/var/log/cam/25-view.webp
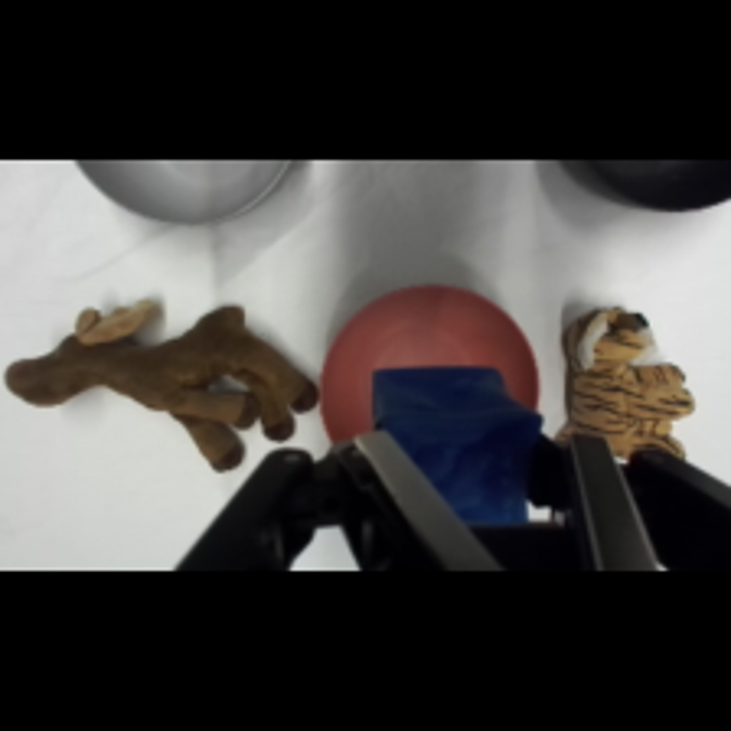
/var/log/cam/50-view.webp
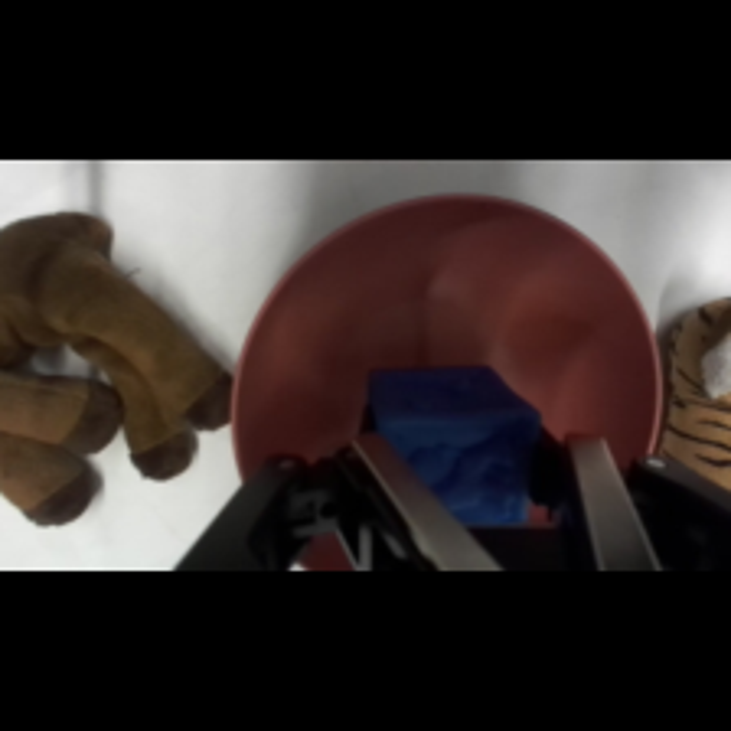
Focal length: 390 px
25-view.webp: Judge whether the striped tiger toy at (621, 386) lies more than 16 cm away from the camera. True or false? true
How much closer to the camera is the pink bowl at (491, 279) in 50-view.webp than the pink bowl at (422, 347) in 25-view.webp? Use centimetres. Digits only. 17.7
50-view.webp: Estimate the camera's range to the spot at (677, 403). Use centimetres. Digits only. 21.6
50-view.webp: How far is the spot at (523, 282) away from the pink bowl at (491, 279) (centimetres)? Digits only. 1.5
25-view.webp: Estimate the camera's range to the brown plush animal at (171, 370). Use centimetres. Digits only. 31.2
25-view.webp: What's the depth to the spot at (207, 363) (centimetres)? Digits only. 32.0
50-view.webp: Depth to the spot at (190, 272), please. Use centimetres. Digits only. 19.3
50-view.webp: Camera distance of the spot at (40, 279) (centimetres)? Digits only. 15.3
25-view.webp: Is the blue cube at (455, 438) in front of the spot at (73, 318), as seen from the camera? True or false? true
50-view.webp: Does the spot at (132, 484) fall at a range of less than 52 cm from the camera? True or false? true
